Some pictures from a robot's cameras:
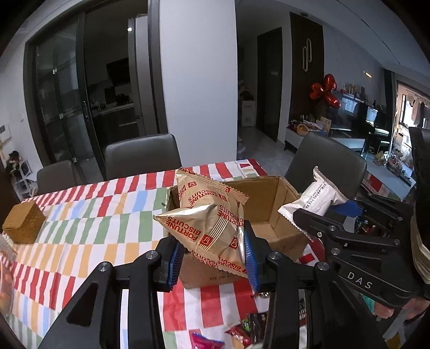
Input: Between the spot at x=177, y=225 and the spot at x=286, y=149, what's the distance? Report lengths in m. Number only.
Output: 2.77
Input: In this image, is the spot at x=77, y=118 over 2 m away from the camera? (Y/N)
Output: N
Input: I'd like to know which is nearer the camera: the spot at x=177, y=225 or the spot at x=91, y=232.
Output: spot at x=177, y=225
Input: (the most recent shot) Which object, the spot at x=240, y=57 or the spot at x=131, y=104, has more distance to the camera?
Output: spot at x=240, y=57
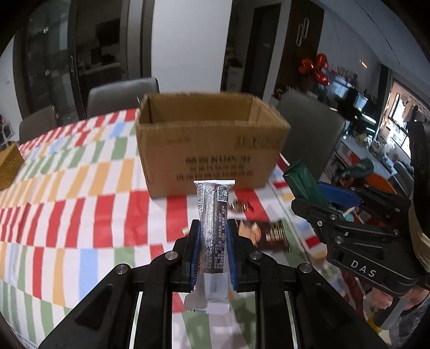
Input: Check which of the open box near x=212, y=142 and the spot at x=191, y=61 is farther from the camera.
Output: spot at x=191, y=61
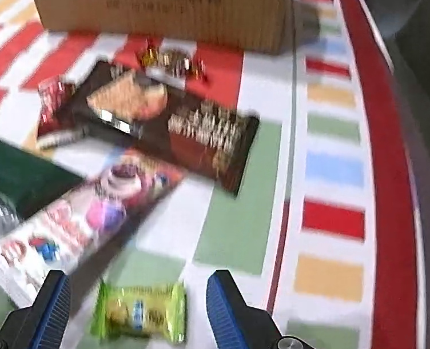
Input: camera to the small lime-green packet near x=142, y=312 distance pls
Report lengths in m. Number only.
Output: 0.15
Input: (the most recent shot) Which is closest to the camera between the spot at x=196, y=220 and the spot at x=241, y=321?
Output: spot at x=241, y=321
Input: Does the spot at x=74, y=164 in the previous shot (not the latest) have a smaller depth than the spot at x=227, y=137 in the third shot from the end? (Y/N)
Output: Y
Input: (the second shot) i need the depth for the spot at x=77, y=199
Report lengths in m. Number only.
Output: 0.26
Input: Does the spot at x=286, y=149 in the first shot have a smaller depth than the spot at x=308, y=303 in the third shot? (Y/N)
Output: N
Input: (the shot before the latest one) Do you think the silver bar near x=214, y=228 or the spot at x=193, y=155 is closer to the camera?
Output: silver bar near x=214, y=228
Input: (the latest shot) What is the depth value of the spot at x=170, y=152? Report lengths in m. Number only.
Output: 0.20
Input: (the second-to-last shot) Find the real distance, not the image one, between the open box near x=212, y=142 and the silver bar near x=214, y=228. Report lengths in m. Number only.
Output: 0.14
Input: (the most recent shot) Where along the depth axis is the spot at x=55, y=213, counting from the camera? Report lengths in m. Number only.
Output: 0.17
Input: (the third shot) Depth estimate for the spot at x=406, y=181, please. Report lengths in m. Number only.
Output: 0.22
